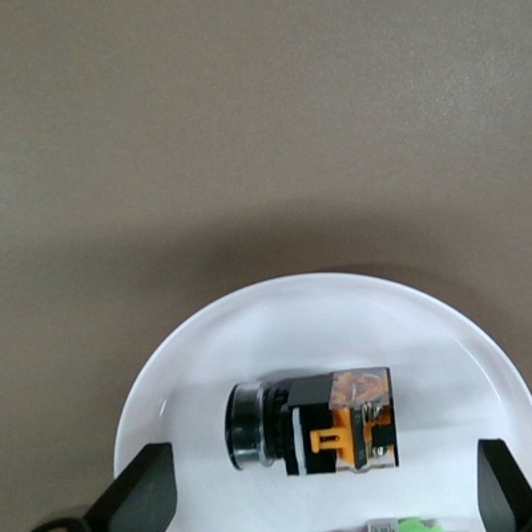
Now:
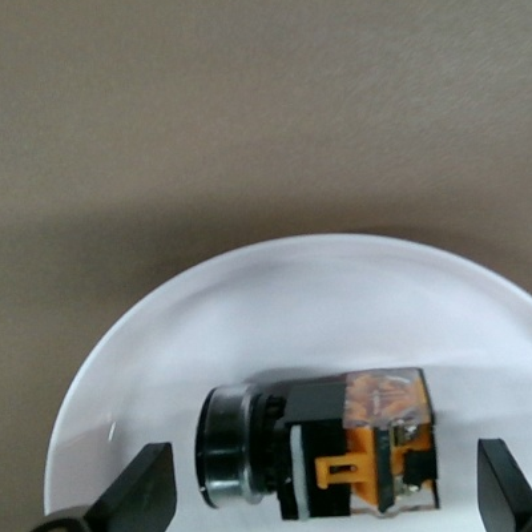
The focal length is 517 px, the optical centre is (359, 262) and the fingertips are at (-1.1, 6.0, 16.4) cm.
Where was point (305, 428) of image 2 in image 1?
[302, 410]
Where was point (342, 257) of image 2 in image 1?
[329, 287]
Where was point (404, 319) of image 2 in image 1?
[375, 332]
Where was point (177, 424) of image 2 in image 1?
[210, 411]
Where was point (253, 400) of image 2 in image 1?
[265, 393]
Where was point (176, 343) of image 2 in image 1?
[208, 352]
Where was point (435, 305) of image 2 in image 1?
[398, 322]
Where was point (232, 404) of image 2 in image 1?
[250, 395]
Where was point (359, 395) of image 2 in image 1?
[342, 387]
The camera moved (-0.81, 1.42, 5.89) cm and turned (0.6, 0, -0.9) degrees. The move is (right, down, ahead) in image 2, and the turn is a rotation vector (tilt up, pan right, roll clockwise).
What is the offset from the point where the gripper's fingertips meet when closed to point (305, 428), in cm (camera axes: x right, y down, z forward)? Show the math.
Same point in image 1: (302, 410)
Lens distortion: small
With the camera's turn undone = (302, 410) rotated by (-0.6, 0, 0.9) degrees = (299, 415)
Shift in y = 415 - 428 = -13 px
Pixels from centre = 415 - 262 = 153 px
Depth = (focal length × move down - pixels from centre × move ahead) / shift = (517 × 1.42 - 153 × 5.89) / (-13) = (734.14 - 901.17) / (-13) = -167.03 / (-13) = 12.8 cm
Right of the camera = (x - centre x) × depth / focal length = (305 - 359) × 12.8 / 517 = -1.3 cm
Down from the camera = (y - centre y) × depth / focal length = (428 - 262) × 12.8 / 517 = 4.1 cm
Offset = (right, down, depth) - fingertips = (-1.3, 4.1, 12.8) - (-1.1, 6.0, 16.4) = (-0.2, -1.9, -3.6) cm
Would the fingertips close on that exact spot? no
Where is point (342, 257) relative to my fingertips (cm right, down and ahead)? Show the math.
Same point in image 1: (329, 287)
Lens distortion: small
With the camera's turn undone = (329, 287) rotated by (-0.6, 0, 0.9) degrees = (329, 292)
Shift in y = 292 - 257 = 35 px
Pixels from centre = 292 - 262 = 30 px
Depth = (focal length × move down - pixels from centre × move ahead) / shift = (517 × 1.42 - 30 × 5.89) / 35 = (734.14 - 176.7) / 35 = 557.44 / 35 = 15.9 cm
Right of the camera = (x - centre x) × depth / focal length = (342 - 359) × 15.9 / 517 = -0.5 cm
Down from the camera = (y - centre y) × depth / focal length = (257 - 262) × 15.9 / 517 = -0.2 cm
Offset = (right, down, depth) - fingertips = (-0.5, -0.2, 15.9) - (-1.1, 6.0, 16.4) = (0.6, -6.2, -0.5) cm
Would the fingertips close on that exact spot? no
